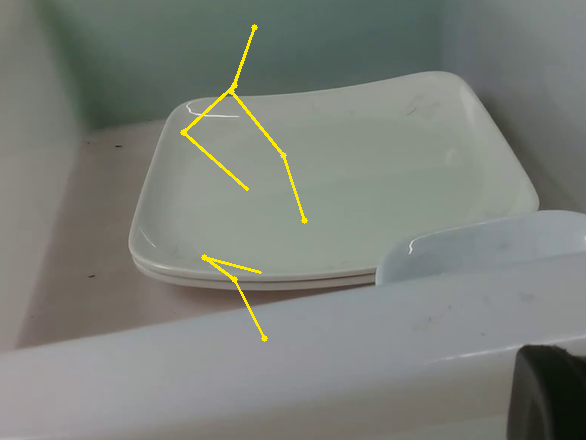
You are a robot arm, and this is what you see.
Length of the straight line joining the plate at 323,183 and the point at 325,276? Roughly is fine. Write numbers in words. One hundred fifteen millimetres.
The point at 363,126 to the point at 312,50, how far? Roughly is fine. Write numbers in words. One hundred nine millimetres.
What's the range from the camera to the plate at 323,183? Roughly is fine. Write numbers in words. Four hundred fifty-eight millimetres.
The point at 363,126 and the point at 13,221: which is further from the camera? The point at 363,126.
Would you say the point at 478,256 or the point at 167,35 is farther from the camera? The point at 167,35.
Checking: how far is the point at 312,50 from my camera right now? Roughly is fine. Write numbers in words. Five hundred eighty-six millimetres.
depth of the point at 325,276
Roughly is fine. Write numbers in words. Three hundred fifty-six millimetres.
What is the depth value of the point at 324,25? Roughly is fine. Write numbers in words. Five hundred seventy-four millimetres.
